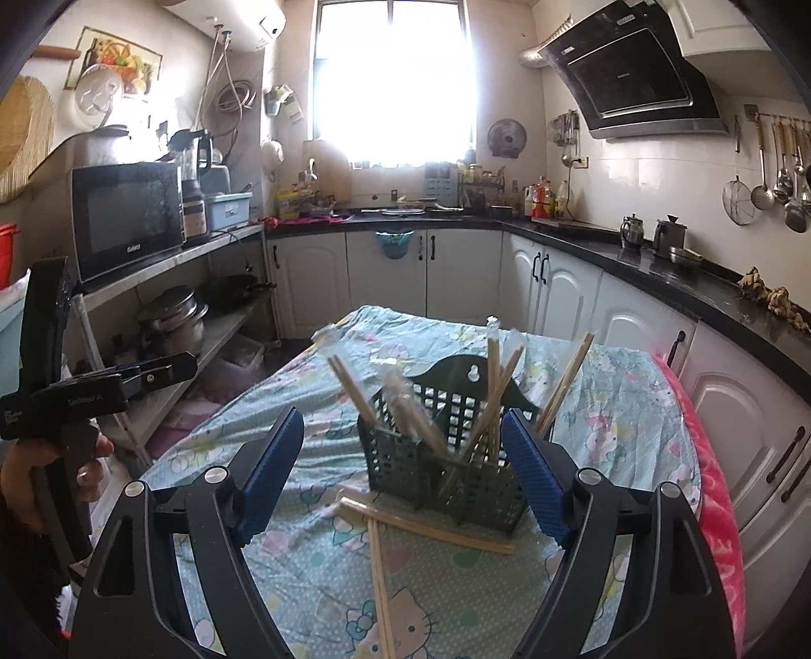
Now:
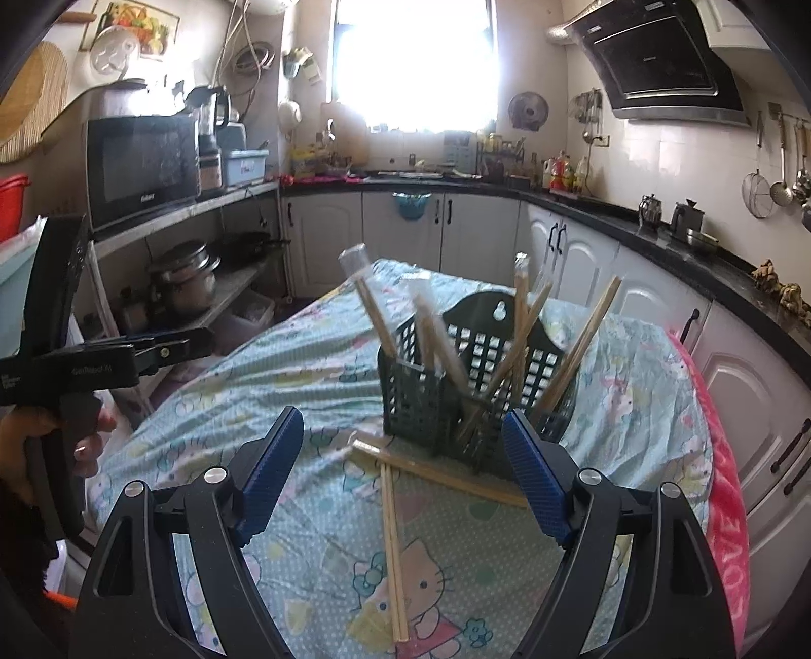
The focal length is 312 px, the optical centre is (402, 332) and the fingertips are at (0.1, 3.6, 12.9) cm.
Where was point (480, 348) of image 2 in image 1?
[457, 408]
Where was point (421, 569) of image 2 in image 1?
[409, 614]
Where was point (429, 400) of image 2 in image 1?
[409, 461]
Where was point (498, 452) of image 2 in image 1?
[479, 500]
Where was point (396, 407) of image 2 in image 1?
[379, 466]
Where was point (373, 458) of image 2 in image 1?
[360, 514]
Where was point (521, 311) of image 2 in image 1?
[494, 373]
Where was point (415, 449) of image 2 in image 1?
[400, 503]
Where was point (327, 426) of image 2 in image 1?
[315, 484]
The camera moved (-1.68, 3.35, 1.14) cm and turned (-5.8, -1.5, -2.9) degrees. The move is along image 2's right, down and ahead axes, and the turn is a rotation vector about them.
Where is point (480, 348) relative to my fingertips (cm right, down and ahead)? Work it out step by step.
In image 1: (457, 408)
Lens distortion: too large to triangulate
Estimated depth ≈ 31.5 cm
Right of the camera = (x − centre x) × depth ÷ focal length = (480 − 402) × 31.5 ÷ 312 = 7.9 cm
Down from the camera = (y − centre y) × depth ÷ focal length = (348 − 332) × 31.5 ÷ 312 = 1.6 cm
Offset = (right, down, depth) − fingertips = (7.9, 1.6, 31.5) − (0.1, 3.6, 12.9) = (7.8, -2.0, 18.6) cm
Between the fingers? no
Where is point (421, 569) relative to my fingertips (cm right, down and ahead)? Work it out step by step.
In image 1: (409, 614)
Lens distortion: too large to triangulate
Estimated depth ≈ 20.2 cm
Right of the camera ≈ 1.6 cm
Down from the camera ≈ 19.4 cm
Offset = (right, down, depth) − fingertips = (1.6, 19.4, 20.2) − (0.1, 3.6, 12.9) = (1.5, 15.8, 7.3) cm
Between the fingers? no
